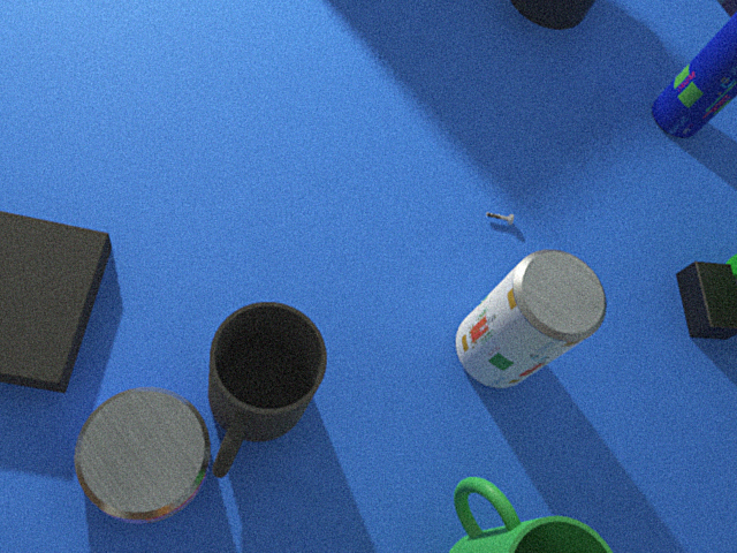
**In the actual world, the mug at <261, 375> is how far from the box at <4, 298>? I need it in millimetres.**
~186 millimetres

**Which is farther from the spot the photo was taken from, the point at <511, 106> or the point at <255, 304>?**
The point at <511, 106>

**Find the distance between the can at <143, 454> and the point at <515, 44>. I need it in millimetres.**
~536 millimetres

